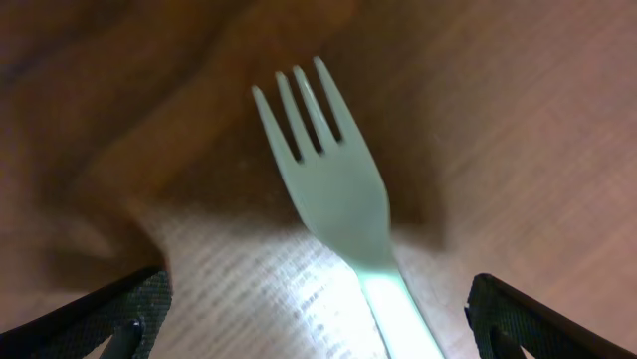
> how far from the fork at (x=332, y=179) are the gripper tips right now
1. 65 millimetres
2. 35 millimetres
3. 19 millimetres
2
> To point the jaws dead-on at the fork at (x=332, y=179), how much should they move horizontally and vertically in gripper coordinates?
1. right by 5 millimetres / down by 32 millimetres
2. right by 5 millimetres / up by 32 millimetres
2
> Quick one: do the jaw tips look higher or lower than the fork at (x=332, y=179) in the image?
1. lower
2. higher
1
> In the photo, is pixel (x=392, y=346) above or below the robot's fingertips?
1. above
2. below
2
